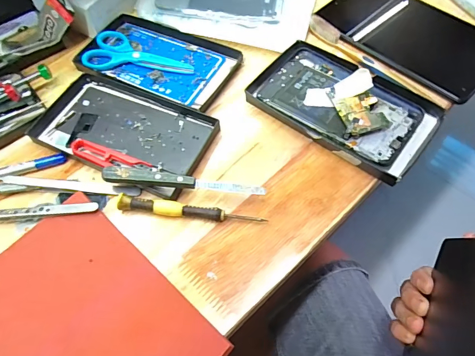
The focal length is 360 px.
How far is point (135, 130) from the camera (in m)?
0.36
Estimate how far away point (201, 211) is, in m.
0.32
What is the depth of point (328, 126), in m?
0.36
